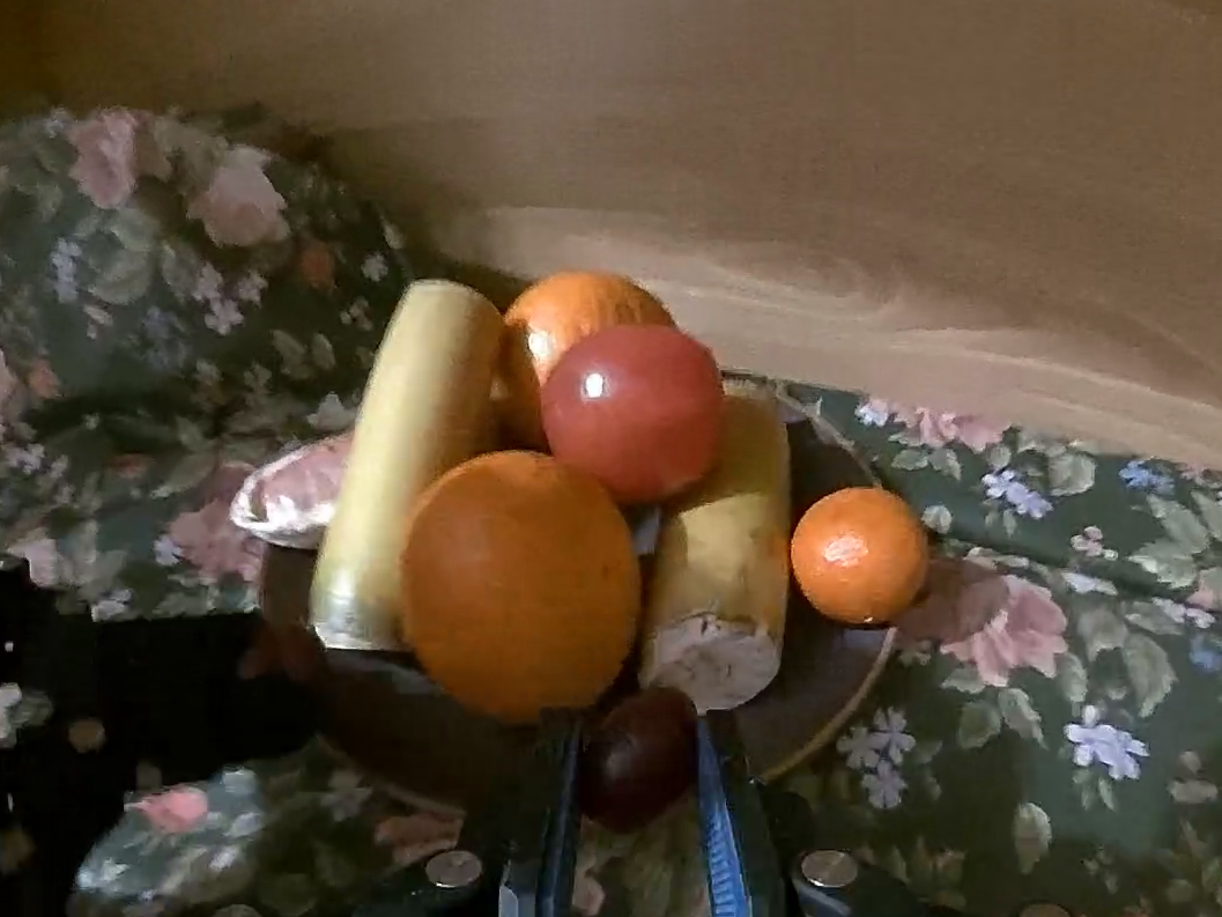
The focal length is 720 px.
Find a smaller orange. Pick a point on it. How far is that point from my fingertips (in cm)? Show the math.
Where the fingertips would meet: at (638, 757), depth ≈ 12.9 cm
Smaller orange: at (859, 542), depth ≈ 17.0 cm
Ahead = object depth - fingertip depth = 17.0 - 12.9 = 4.1 cm
Right of the fingertips ≈ 5.5 cm
Down from the fingertips ≈ -4.1 cm
Distance = √(ahead² + right² + down²) = √(4.1² + 5.5² + (-4.1)²) = 8.0 cm
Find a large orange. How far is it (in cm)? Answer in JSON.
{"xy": [519, 563], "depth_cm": 14.3}
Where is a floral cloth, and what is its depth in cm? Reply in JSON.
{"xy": [1116, 720], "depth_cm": 17.4}
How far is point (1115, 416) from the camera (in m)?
0.253
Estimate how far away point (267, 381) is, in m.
0.270
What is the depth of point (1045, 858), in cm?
14.9
